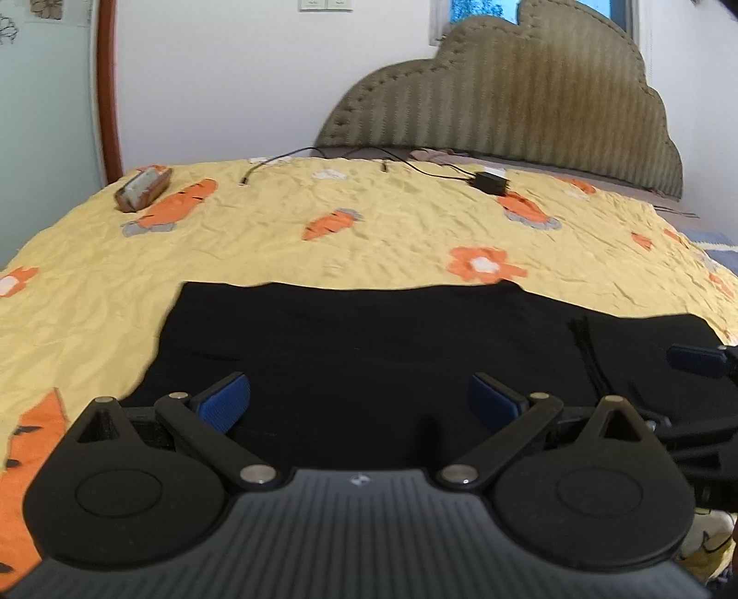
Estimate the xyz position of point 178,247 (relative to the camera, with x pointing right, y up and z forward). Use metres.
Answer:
(-0.219, 0.055, 0.370)

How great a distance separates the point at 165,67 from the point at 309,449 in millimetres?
1296

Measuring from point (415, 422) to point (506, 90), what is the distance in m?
1.290

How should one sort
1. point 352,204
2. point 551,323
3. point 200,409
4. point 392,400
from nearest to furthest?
point 200,409 → point 392,400 → point 551,323 → point 352,204

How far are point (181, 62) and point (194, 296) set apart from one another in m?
1.115

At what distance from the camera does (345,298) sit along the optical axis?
28.1cm

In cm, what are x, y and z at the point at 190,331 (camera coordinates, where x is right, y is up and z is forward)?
(-12.8, -2.9, 23.5)

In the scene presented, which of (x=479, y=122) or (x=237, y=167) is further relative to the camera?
(x=479, y=122)

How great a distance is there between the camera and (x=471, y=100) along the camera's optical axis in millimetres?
1047

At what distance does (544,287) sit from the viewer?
0.347 metres

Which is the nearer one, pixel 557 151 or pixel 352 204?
pixel 352 204

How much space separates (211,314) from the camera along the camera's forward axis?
0.251 meters

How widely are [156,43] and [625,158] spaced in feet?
6.896

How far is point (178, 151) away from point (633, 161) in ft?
6.813

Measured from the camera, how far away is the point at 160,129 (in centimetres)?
98.4

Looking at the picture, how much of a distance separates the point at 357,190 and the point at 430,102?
723 mm

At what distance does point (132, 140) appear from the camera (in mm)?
978

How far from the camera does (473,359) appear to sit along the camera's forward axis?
238 mm

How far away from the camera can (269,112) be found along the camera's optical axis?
3.379 ft

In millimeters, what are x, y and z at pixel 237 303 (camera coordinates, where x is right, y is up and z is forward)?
(-99, -8, 264)

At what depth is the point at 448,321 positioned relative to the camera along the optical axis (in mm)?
267

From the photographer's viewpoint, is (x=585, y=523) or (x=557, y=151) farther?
(x=557, y=151)

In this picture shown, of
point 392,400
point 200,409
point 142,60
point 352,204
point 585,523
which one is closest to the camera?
point 585,523
